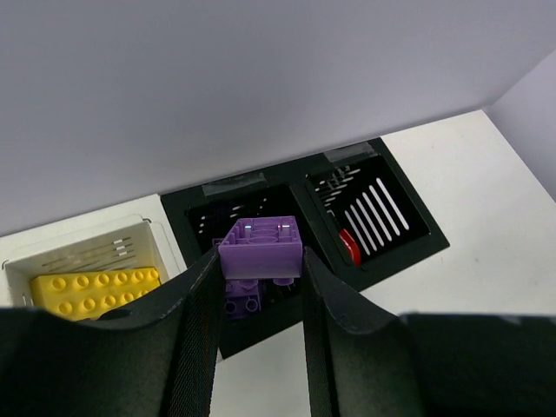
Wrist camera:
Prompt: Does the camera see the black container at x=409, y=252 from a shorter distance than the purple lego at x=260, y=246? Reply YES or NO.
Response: NO

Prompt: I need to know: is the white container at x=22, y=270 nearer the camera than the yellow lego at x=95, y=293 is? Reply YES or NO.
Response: YES

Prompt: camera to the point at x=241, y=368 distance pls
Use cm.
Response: ~30.5 cm

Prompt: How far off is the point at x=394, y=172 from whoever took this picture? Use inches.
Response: ~10.9 in

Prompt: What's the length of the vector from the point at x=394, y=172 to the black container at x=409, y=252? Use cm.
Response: ~6.9 cm

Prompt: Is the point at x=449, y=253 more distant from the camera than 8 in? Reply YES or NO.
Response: YES

